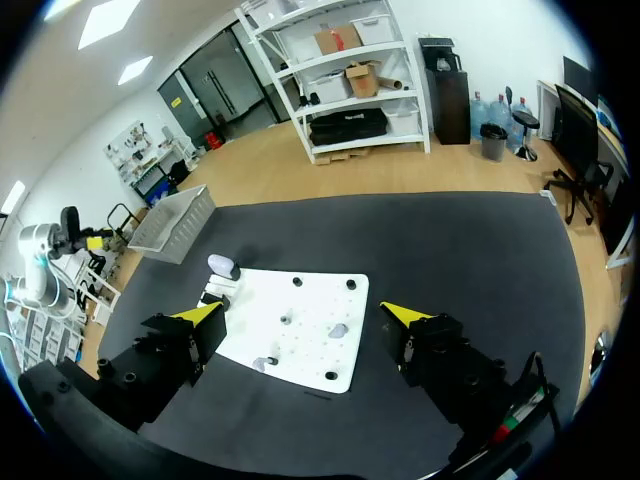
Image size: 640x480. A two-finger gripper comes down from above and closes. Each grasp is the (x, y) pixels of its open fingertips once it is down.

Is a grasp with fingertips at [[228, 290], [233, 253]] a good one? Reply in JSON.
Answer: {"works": true}

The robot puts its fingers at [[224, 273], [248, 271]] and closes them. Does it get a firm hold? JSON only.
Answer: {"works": false, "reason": "finger_hits_object"}

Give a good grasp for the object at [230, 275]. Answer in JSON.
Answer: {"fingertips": [[219, 282], [236, 260]]}

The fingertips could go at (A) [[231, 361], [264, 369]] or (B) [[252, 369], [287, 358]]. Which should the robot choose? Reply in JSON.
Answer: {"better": "B", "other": "finger_hits_object"}

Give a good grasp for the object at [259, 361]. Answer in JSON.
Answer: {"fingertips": [[251, 362], [289, 367]]}

